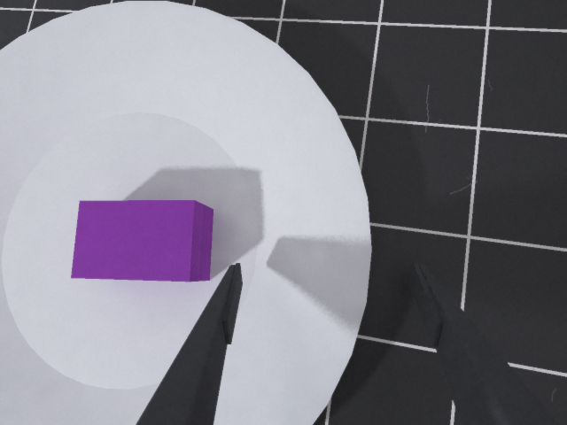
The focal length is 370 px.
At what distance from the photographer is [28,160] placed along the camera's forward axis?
20.0 centimetres

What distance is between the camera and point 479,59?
17.6 cm

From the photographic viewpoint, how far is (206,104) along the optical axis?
18.5 cm

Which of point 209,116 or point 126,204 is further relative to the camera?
point 209,116

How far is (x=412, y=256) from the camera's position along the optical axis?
16.7cm

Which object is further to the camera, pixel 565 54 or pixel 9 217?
pixel 9 217

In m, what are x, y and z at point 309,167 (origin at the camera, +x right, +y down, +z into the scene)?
(0.012, -0.020, 0.165)

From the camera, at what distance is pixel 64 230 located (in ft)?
0.63

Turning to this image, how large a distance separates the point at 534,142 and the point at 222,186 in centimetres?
14.3

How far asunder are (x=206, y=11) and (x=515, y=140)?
6.06 inches

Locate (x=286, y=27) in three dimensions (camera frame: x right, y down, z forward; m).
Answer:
(0.002, -0.096, 0.194)

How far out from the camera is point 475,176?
16.8 cm

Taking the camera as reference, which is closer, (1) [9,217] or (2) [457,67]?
(2) [457,67]

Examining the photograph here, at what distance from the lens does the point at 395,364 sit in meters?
0.16

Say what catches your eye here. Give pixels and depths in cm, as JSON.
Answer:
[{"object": "plate", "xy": [174, 139], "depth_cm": 19.0}, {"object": "block", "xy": [143, 240], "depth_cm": 15.8}]

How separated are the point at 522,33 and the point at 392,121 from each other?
0.07m

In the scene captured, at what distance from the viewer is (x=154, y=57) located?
18.8 centimetres

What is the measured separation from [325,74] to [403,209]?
3.03 inches
